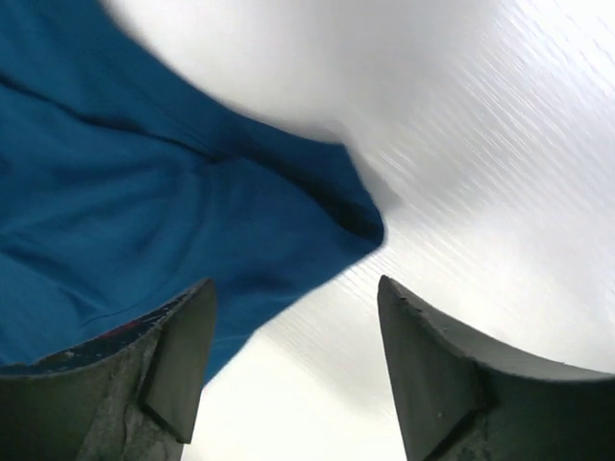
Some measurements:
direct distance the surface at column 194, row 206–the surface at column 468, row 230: 141mm
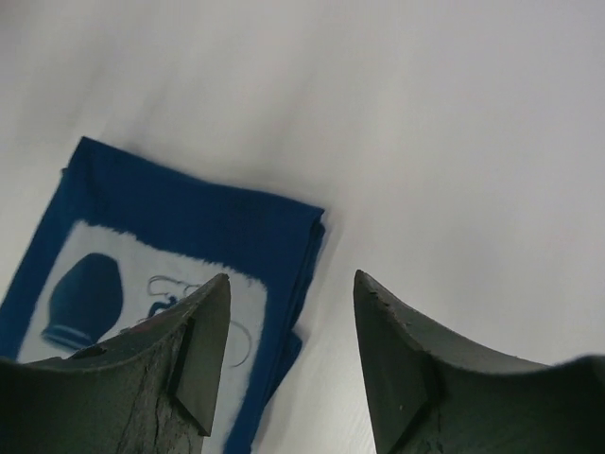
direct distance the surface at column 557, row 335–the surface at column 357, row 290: 232mm
